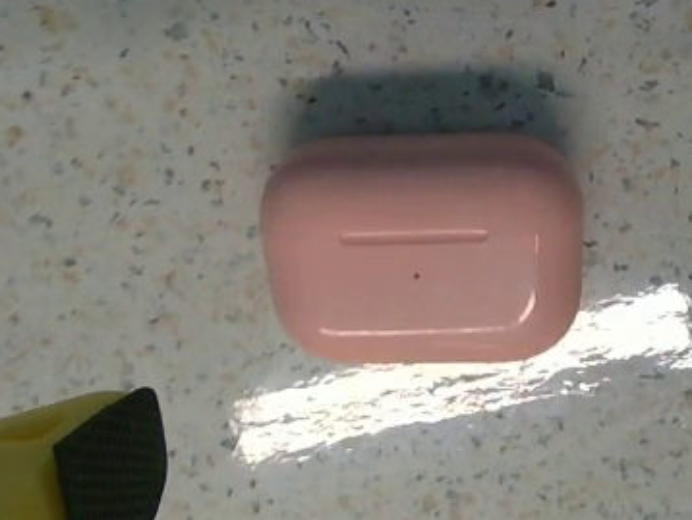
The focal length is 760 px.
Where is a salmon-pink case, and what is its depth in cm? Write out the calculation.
Location: (424, 248)
Edge pixels: (263, 248), (580, 248)
Span in the image = 580 - 263 = 317 px
Real span: about 5.8 cm
Depth = focal length * real span / span in the image = 760 * 5.8 / 317 = 13.9 cm
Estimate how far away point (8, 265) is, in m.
0.164
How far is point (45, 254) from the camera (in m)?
0.163
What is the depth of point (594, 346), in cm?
16.1
